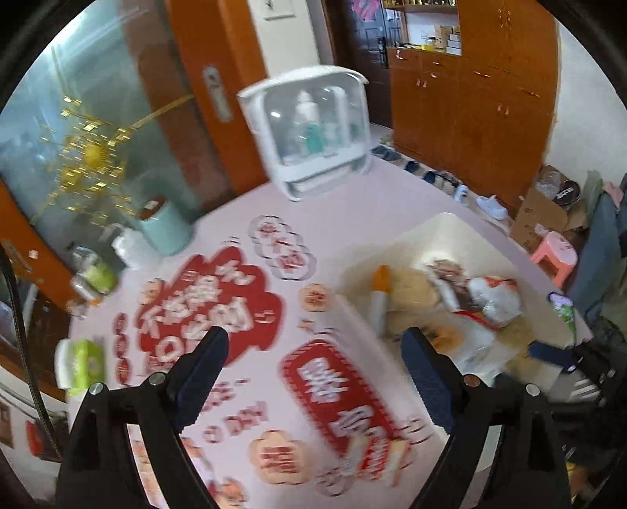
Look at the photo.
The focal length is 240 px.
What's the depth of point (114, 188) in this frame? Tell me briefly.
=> The camera sees point (114, 188) at a depth of 17.7 inches.
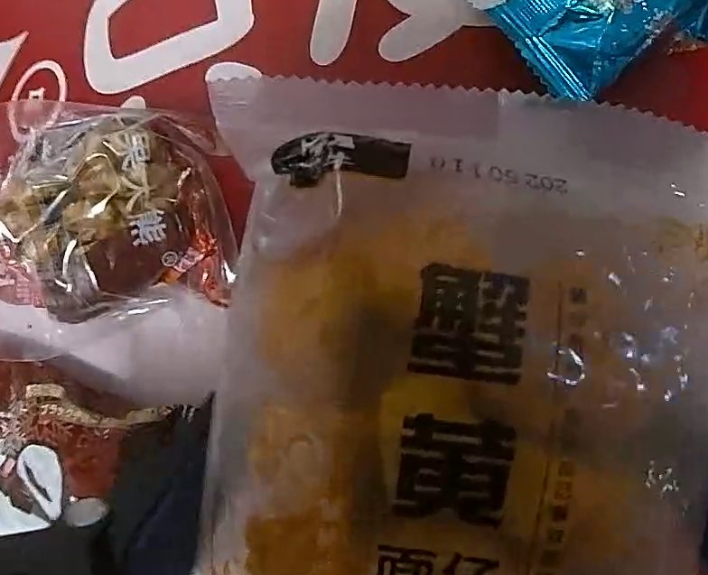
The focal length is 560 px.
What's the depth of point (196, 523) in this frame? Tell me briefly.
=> The camera sees point (196, 523) at a depth of 3.4 inches.
